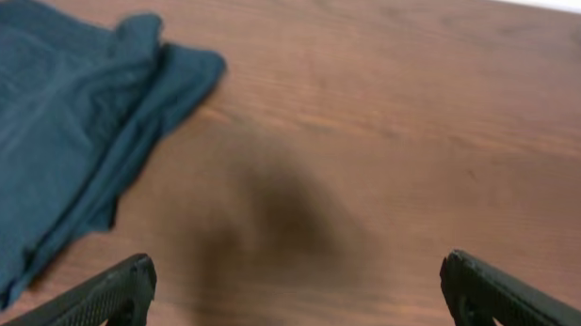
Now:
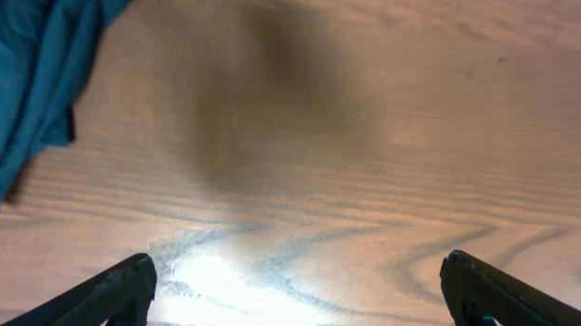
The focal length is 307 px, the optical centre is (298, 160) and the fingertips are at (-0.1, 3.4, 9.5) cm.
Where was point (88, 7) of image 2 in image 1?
[153, 123]
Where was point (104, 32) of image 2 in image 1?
[159, 143]
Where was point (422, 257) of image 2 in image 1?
out of view
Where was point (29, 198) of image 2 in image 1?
[53, 285]
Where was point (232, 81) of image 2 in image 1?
[260, 182]
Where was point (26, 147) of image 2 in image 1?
[72, 228]
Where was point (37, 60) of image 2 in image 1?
[106, 154]
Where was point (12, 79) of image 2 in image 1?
[83, 165]
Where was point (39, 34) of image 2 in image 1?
[113, 137]
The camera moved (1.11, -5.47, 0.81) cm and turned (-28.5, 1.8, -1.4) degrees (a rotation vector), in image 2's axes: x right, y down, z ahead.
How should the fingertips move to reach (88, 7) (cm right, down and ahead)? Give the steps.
Match in image 1: (153, 123)
Lens distortion: small
Without the rotation = (153, 123) rotated by (28.5, -1.8, 1.4) degrees = (110, -66)
Parallax in y = -66 − 7 = -73 px
Pixels from centre = -66 − 160 = -226 px
Depth = (focal length × move down − pixels from centre × move ahead) / parallax = (307 × (-5.47) − (-226) × 0.81) / (-73) = (-1679.29 − (-183.06)) / (-73) = -1496.23 / (-73) = 20.5 cm
Right of the camera ≈ -14.2 cm
Down from the camera ≈ -10.4 cm
Offset = (right, down, depth) − fingertips = (-14.2, -10.4, 20.5) − (-0.1, 3.4, 9.5) = (-14.1, -13.8, 11.0) cm
Between the fingers? no
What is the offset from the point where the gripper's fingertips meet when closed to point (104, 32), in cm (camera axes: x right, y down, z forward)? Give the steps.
Match in image 1: (159, 143)
Lens distortion: small
Without the rotation = (159, 143) rotated by (28.5, -1.8, 1.4) degrees = (124, -36)
Parallax in y = -36 − 32 = -68 px
Pixels from centre = -36 − 160 = -196 px
Depth = (focal length × move down − pixels from centre × move ahead) / parallax = (307 × (-5.47) − (-196) × 0.81) / (-68) = (-1679.29 − (-158.76)) / (-68) = -1520.53 / (-68) = 22.4 cm
Right of the camera ≈ -14.3 cm
Down from the camera ≈ -9.5 cm
Offset = (right, down, depth) − fingertips = (-14.3, -9.5, 22.4) − (-0.1, 3.4, 9.5) = (-14.2, -12.9, 12.9) cm
Between the fingers? no
